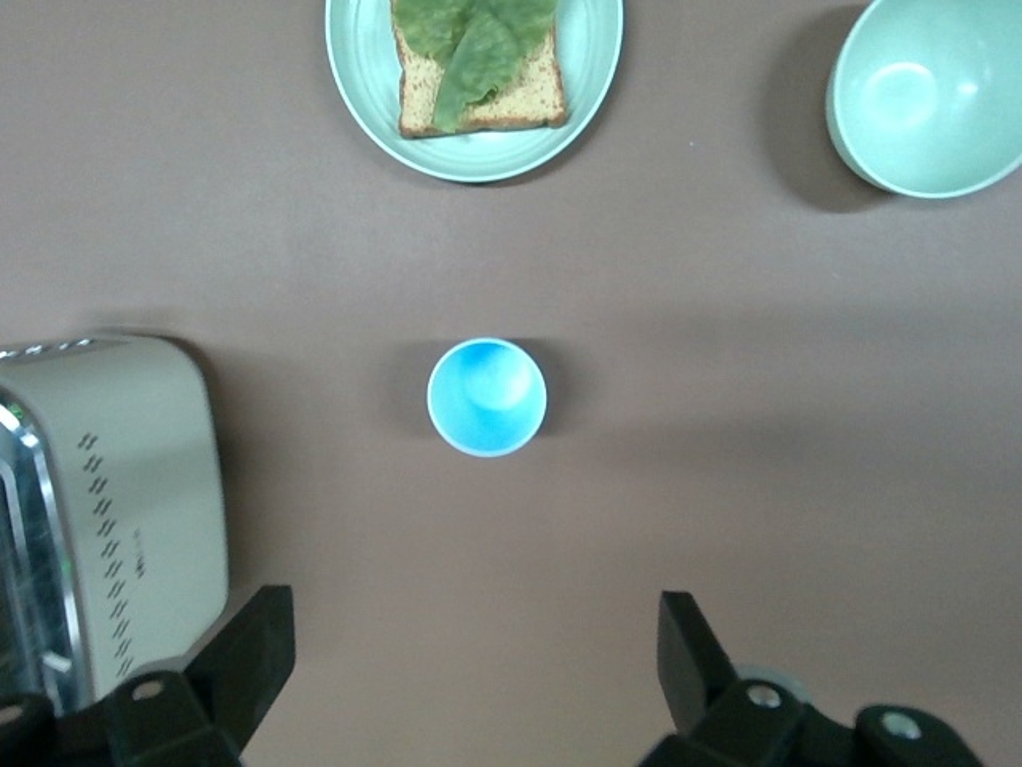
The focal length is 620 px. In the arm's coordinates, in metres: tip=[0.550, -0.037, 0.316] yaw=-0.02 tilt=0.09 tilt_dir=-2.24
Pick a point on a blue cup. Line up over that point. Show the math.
Blue cup: pixel (487, 390)
Going straight down, the gripper lands at: (524, 410)
Gap right in the image ≈ -0.029 m
Gap up in the image ≈ 0.011 m
Image right, in the arm's axes = (cos(yaw), sin(yaw)) = (cos(-0.02), sin(-0.02)) = (1.000, -0.020)
Image up, in the arm's axes = (-sin(yaw), cos(yaw)) = (0.020, 1.000)
Move = gap right × image right + gap up × image up = -0.029 × (1.000, -0.020) + 0.011 × (0.020, 1.000) = (-0.029, 0.012) m
New position = tip + move = (0.550, -0.037) + (-0.029, 0.012) = (0.521, -0.025) m
Distance to move = √((-0.029)² + 0.012²) = 0.031 m
Lined up before the move (within 0.02 m)? 0.031 ≥ 0.02, so no
